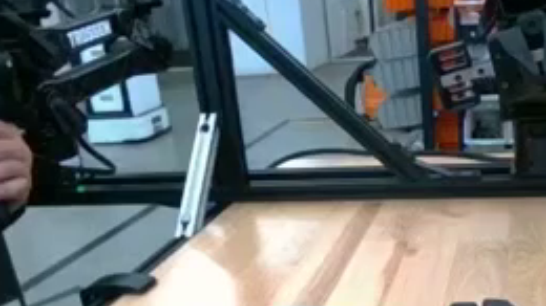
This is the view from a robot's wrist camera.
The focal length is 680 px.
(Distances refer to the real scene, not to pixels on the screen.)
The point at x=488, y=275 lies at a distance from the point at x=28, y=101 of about 1.9 ft.
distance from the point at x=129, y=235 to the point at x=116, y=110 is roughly 3.7 ft
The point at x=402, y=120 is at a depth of 8.9 ft.
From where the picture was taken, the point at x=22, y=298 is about 8.8 ft away.
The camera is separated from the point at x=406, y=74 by 8.6 ft.
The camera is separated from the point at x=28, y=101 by 2.8 ft.
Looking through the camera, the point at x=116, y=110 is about 13.6 ft away.
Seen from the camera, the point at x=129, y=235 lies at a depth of 10.6 ft.
